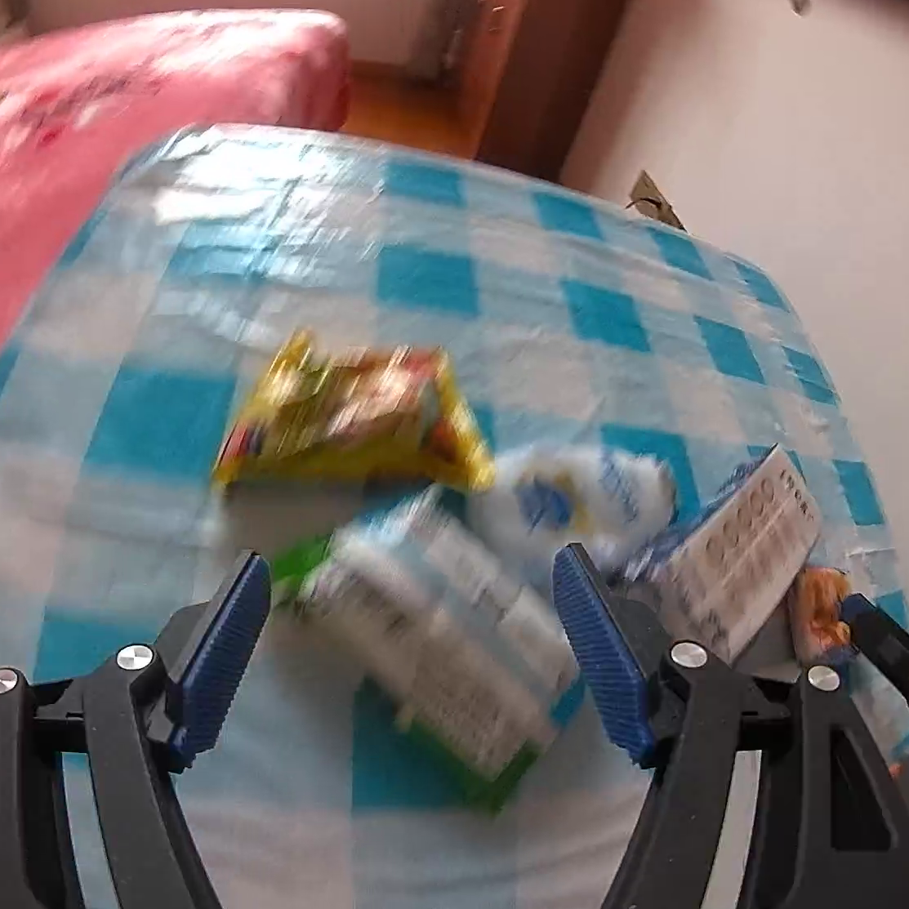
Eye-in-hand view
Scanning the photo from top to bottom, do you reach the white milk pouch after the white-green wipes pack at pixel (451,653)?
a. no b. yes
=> a
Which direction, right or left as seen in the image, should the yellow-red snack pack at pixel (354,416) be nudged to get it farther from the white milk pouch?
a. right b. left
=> b
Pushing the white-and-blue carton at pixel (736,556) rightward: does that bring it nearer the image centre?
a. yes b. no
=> b
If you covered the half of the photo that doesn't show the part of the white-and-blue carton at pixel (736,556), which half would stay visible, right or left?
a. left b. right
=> b
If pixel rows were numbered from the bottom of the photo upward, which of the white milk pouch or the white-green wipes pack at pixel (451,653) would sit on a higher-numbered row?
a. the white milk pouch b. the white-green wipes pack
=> a
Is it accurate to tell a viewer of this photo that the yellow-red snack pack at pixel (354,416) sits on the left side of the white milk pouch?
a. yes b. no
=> a
